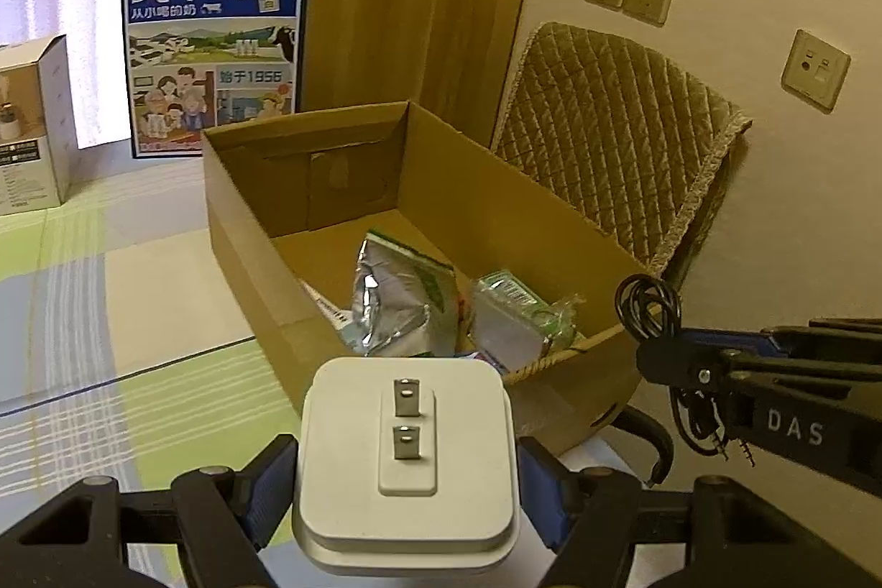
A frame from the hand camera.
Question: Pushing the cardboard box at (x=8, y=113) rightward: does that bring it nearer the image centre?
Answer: Yes.

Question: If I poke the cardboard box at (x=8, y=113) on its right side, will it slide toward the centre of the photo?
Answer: No.

